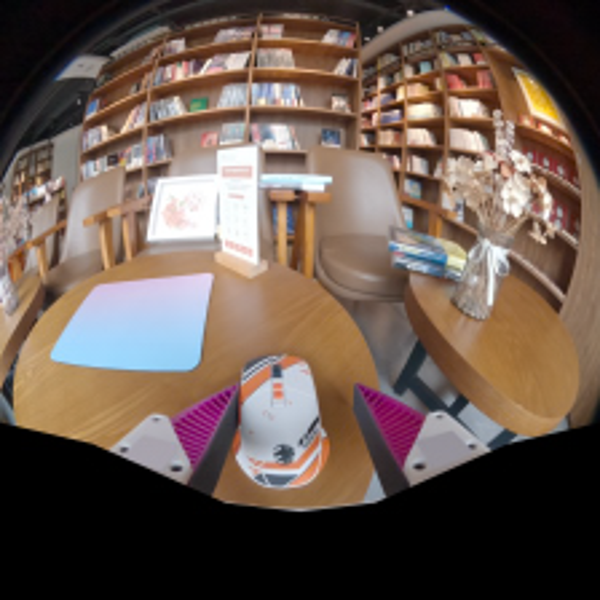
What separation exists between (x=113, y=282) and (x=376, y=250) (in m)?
0.805

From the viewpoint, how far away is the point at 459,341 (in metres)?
0.273

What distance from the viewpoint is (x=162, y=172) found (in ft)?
5.240

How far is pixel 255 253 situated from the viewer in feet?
1.217

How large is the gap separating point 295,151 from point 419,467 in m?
1.893

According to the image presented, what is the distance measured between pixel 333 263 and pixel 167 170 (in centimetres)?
187.9

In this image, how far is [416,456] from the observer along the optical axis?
6.7 centimetres

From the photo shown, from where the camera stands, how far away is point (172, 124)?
132.0 cm

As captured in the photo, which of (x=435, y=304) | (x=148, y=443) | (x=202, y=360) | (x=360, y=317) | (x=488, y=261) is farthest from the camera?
(x=360, y=317)

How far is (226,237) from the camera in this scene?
40.5 cm

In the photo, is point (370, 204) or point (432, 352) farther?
point (370, 204)

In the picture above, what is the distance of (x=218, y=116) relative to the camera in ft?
4.547

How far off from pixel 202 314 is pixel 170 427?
218 millimetres

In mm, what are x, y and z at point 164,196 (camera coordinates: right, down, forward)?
(-565, -426, 788)

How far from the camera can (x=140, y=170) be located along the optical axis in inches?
58.94

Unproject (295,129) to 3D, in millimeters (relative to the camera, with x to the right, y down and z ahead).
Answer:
(-37, -1445, 1619)

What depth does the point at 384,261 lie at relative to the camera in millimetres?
732

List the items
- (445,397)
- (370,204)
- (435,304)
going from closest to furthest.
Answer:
1. (435,304)
2. (445,397)
3. (370,204)

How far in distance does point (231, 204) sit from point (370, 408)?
0.363 m

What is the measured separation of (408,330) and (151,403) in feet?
4.087

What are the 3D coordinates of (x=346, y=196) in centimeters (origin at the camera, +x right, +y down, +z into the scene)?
(20.3, -44.6, 94.3)

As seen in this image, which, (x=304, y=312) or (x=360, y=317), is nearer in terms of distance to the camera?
(x=304, y=312)

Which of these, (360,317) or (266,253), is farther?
(360,317)
